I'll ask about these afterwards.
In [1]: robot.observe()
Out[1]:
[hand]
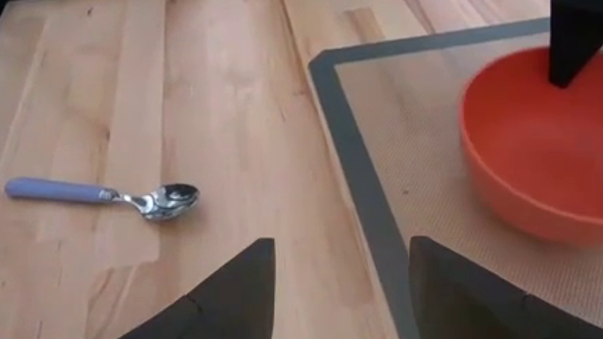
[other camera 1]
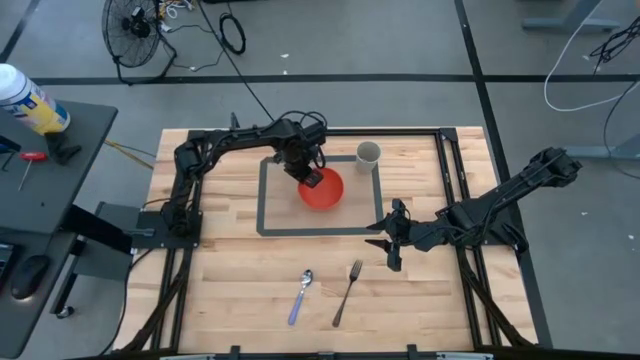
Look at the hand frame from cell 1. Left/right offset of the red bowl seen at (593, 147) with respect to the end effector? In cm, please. right by 21
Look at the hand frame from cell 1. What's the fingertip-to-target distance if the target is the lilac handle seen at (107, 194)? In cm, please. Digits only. 29
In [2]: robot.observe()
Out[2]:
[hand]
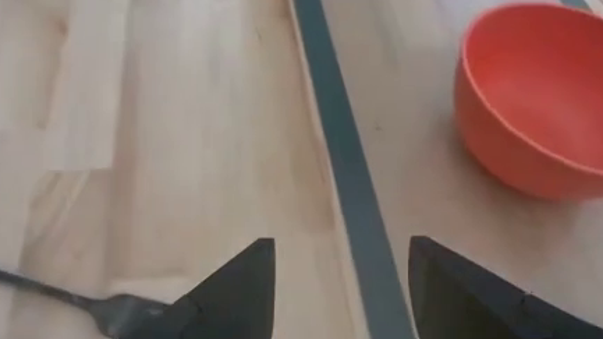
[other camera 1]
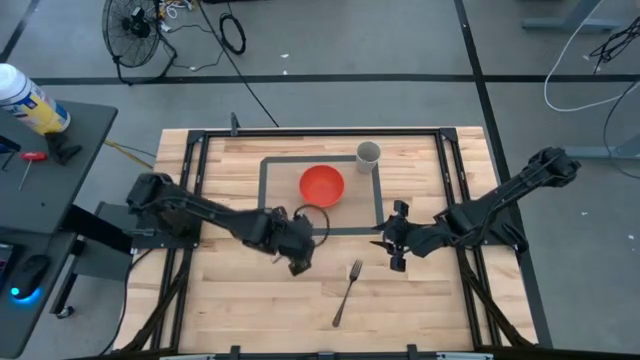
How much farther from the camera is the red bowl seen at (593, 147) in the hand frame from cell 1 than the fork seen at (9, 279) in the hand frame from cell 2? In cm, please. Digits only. 9
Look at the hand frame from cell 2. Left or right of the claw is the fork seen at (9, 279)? left
